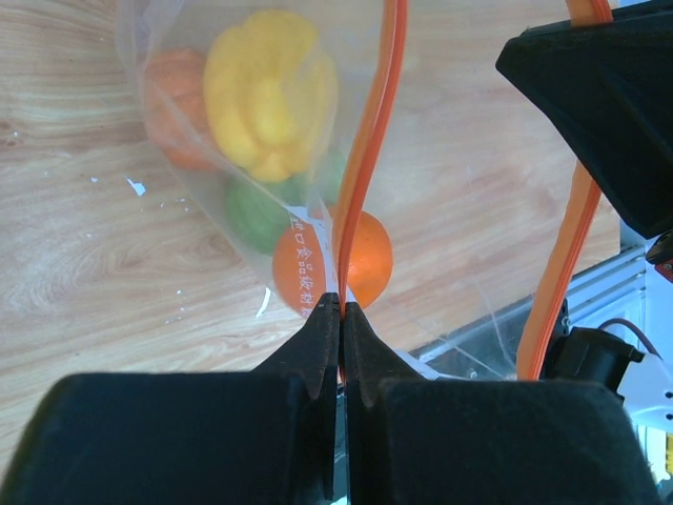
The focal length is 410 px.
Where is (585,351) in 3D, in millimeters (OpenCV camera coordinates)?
(250, 99, 420)

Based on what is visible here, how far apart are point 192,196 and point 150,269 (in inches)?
2.59

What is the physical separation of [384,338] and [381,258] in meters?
0.213

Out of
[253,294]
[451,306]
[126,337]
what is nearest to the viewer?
[126,337]

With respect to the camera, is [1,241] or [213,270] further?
[213,270]

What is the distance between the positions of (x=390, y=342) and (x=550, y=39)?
350 millimetres

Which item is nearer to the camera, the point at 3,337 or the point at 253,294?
the point at 3,337

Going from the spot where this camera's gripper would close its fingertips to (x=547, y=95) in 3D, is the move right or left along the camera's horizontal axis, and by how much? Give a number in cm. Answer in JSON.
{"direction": "right", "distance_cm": 7.1}

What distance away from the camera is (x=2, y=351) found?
28.0 centimetres

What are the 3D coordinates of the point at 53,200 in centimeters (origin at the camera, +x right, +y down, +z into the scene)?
(-20.1, -3.9, 28.1)

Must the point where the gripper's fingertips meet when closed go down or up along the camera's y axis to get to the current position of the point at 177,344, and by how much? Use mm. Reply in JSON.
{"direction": "down", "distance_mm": 54}

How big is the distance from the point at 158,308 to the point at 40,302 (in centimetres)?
7.7

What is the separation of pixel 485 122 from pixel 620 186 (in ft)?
1.161

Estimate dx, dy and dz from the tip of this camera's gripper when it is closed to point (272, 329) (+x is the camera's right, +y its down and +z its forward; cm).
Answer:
(-6.3, 4.8, 22.3)

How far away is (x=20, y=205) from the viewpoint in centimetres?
27.3

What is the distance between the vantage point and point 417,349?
459 millimetres

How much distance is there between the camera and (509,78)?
0.485ft

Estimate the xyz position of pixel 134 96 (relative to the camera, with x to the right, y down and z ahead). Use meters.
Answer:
(-0.151, -0.115, 0.294)

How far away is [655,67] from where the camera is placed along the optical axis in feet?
0.359

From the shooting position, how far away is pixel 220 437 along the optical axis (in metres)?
0.031

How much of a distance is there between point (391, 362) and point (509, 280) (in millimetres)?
469

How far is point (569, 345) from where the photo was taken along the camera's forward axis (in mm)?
437

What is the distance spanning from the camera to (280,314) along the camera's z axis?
373 millimetres

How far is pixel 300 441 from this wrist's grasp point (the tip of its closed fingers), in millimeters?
109

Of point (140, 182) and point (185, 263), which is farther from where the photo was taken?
point (185, 263)

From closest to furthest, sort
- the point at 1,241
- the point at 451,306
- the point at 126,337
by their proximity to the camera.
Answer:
the point at 1,241 → the point at 126,337 → the point at 451,306

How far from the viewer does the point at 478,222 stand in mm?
472
